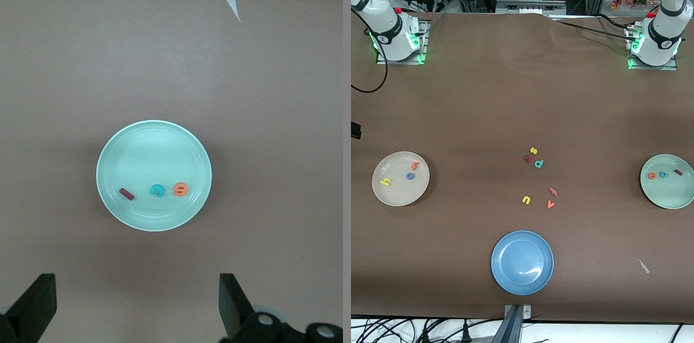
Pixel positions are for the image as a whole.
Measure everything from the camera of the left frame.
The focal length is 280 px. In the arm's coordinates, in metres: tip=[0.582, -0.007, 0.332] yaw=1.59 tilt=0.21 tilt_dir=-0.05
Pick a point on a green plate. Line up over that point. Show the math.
Green plate: pixel (139, 154)
Spot straight below the gripper: (151, 154)
Error right in the image ≈ -0.022 m
Error up in the image ≈ 0.002 m
Image right, in the arm's axes = (cos(yaw), sin(yaw)) = (cos(1.59), sin(1.59)) = (-0.019, 1.000)
Image up, in the arm's axes = (-sin(yaw), cos(yaw)) = (-1.000, -0.019)
Move = error right · image right + error up · image up = -0.022 · (-0.019, 1.000) + 0.002 · (-1.000, -0.019) = (-0.002, -0.022) m
New position = tip + move = (0.582, -0.007) + (-0.002, -0.022) = (0.580, -0.029) m
Length of the move = √((-0.002)² + (-0.022)²) = 0.022 m
Lined up already (within 0.02 m)? 0.022 ≥ 0.02, so no
